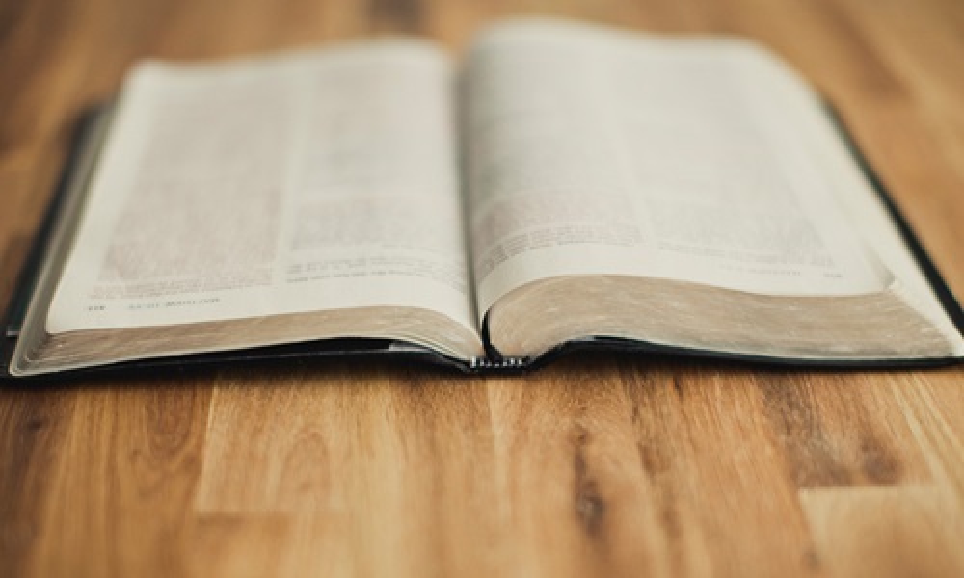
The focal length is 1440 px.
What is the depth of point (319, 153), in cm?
53.7
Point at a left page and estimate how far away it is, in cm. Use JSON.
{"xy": [274, 195], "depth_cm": 51.5}
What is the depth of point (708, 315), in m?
0.466
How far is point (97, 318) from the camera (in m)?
0.462
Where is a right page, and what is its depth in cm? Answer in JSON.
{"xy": [648, 168], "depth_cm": 51.3}
